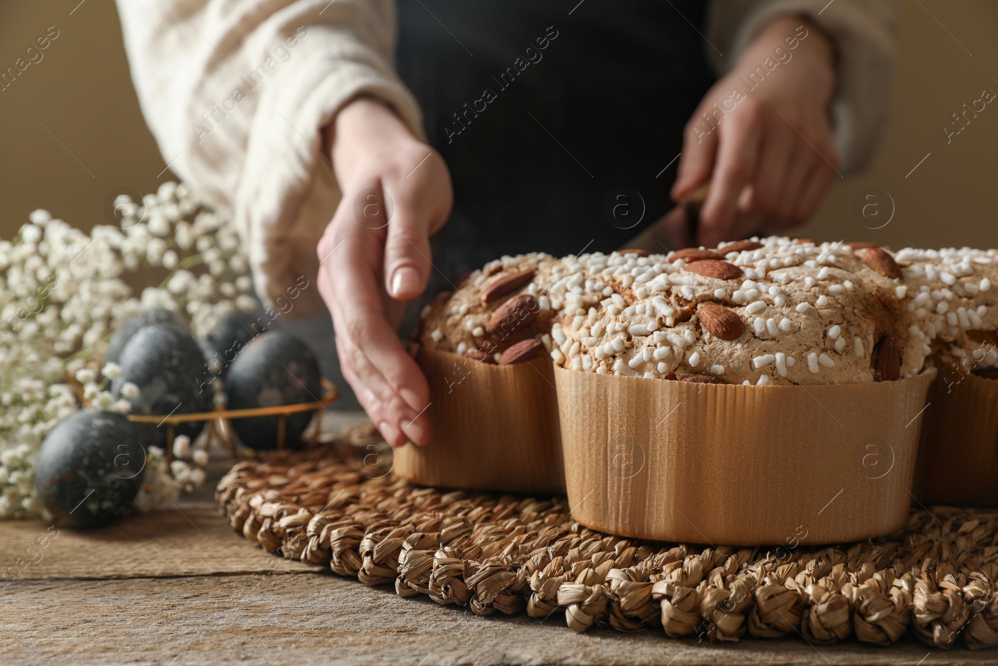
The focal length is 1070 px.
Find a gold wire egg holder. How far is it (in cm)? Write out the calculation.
Position in the image: (227, 416)
Edge pixels: (87, 406), (320, 417)
Size in the image = √((320 - 87)² + (417 - 406)²) = 233 px
Actual size ≈ 10.5 cm
Depth = focal length × actual size / size in the image = 1070 × 10.5 / 233 = 48.2 cm
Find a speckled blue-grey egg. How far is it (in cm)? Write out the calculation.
Position in the image: (164, 379)
Edge pixels: (153, 324), (169, 449)
Size in the image = √((169 - 153)² + (449 - 324)²) = 126 px
Actual size ≈ 5.3 cm
Depth = focal length × actual size / size in the image = 1070 × 5.3 / 126 = 45.0 cm
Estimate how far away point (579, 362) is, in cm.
37.4
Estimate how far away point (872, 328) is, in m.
0.37
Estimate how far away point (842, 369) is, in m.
0.35
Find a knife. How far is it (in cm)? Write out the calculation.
Position in the image: (673, 226)
Edge pixels: (621, 249), (710, 189)
Size in the image = √((710 - 621)² + (249 - 189)²) = 107 px
Actual size ≈ 5.3 cm
Depth = focal length × actual size / size in the image = 1070 × 5.3 / 107 = 53.0 cm
